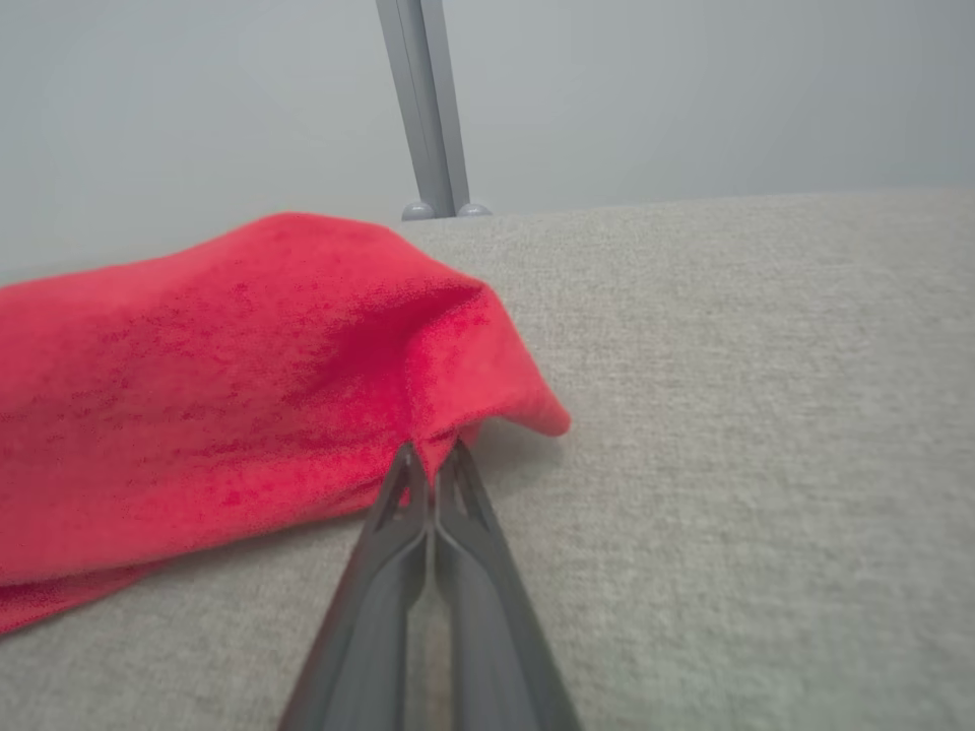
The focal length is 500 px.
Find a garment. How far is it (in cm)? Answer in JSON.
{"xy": [103, 419], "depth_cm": 9.2}
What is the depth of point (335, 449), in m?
0.11
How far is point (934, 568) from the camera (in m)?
0.08
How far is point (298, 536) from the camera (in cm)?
11.0
